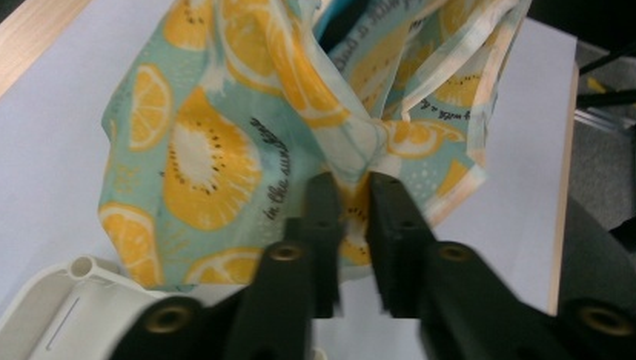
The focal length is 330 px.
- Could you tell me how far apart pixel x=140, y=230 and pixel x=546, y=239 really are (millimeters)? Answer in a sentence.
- The vector from pixel x=140, y=230 to pixel x=546, y=239 has a length of 336mm.
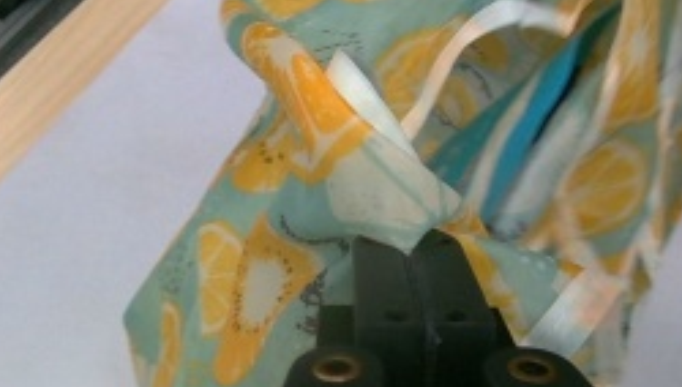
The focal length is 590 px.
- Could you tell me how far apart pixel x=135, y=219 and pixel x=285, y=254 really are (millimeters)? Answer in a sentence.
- The vector from pixel x=135, y=219 to pixel x=285, y=254 has a length of 277mm.
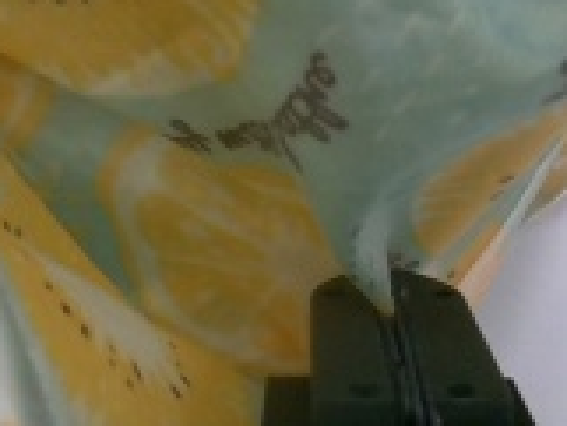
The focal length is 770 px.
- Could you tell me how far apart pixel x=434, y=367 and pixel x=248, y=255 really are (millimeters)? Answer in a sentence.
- The vector from pixel x=434, y=367 to pixel x=248, y=255 has a length of 29mm.
